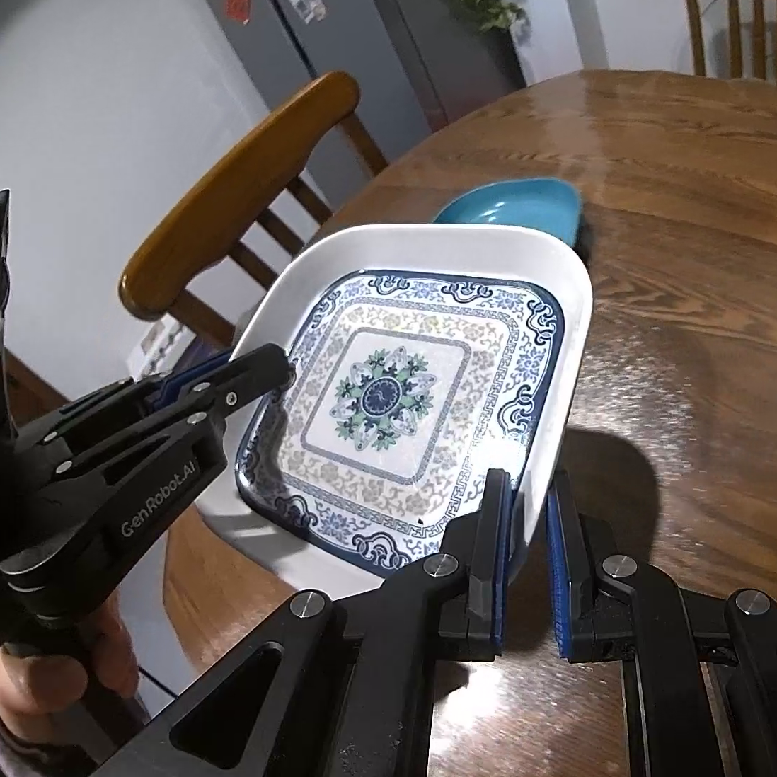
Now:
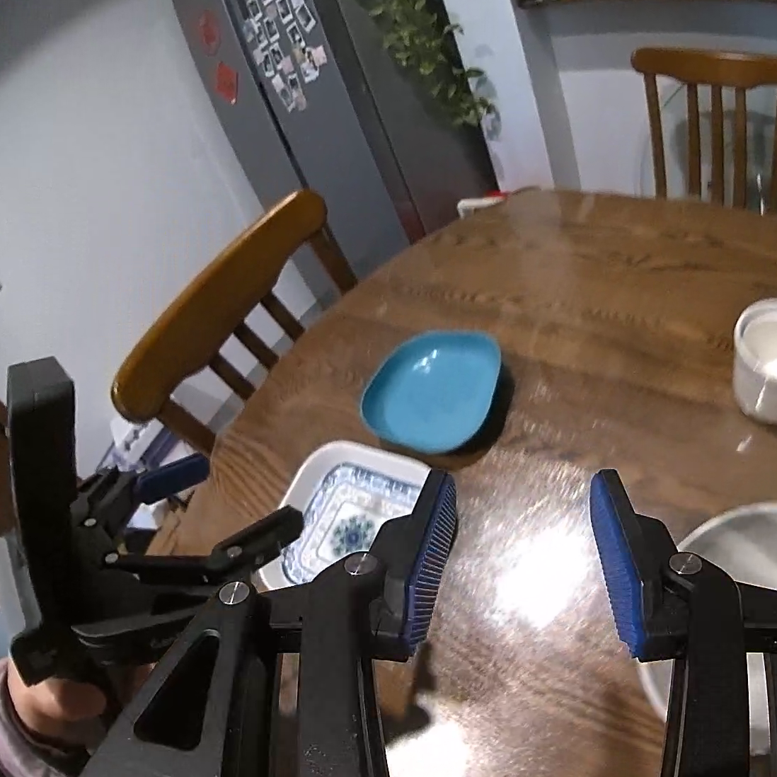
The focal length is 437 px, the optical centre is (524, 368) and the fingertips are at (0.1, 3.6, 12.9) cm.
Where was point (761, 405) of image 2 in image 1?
out of view
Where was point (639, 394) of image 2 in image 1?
[732, 241]
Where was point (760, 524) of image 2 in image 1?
out of view
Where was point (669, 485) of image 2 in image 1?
out of view
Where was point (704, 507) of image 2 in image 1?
out of view
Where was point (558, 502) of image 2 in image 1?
[659, 349]
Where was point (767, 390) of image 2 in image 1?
out of view
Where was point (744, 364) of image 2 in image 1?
out of view
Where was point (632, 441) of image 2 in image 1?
[733, 286]
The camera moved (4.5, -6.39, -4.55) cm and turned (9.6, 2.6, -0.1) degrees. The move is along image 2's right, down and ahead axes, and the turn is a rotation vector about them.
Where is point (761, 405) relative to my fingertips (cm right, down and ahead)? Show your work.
Match in image 1: out of view, so can't triangulate
Depth ~ 28.1 cm
Right of the camera ~ 17.1 cm
Down from the camera ~ 2.6 cm
Offset = (right, down, depth) - fingertips = (17.1, 2.6, 28.1) - (0.1, 3.6, 12.9) = (17.0, -1.0, 15.2) cm
Is that point where the fingertips would close? no
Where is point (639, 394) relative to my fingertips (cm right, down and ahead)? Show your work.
Match in image 1: (732, 241)
Lens distortion: too large to triangulate
Depth ~ 34.3 cm
Right of the camera ~ 9.3 cm
Down from the camera ~ 2.1 cm
Offset = (right, down, depth) - fingertips = (9.3, 2.1, 34.3) - (0.1, 3.6, 12.9) = (9.2, -1.5, 21.4) cm
Is that point where the fingertips would close? no
